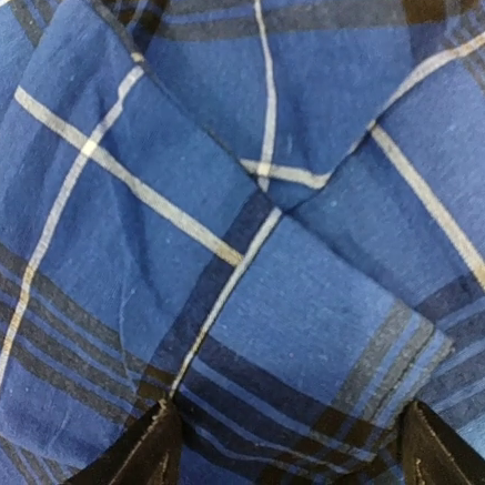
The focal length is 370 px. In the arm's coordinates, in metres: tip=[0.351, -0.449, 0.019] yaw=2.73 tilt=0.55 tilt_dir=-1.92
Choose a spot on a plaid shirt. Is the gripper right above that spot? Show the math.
Plaid shirt: at (294, 193)
Where the gripper would land: (292, 423)
Offset right in the image: about 0.001 m
Offset up in the image: about 0.062 m
Image right, in the arm's axes = (cos(yaw), sin(yaw)) = (cos(2.73), sin(2.73)) = (-0.916, 0.400)
Image up, in the arm's axes = (-sin(yaw), cos(yaw)) = (-0.400, -0.916)
Move = offset right * image right + offset up * image up = 0.001 * (-0.916, 0.400) + 0.062 * (-0.400, -0.916) = (-0.026, -0.056) m
New position = tip + move = (0.351, -0.449) + (-0.026, -0.056) = (0.325, -0.505) m
Length of the move = sqrt((-0.026)^2 + (-0.056)^2) = 0.062 m
Lined up (within 0.02 m)? 0.062 >= 0.02, so no
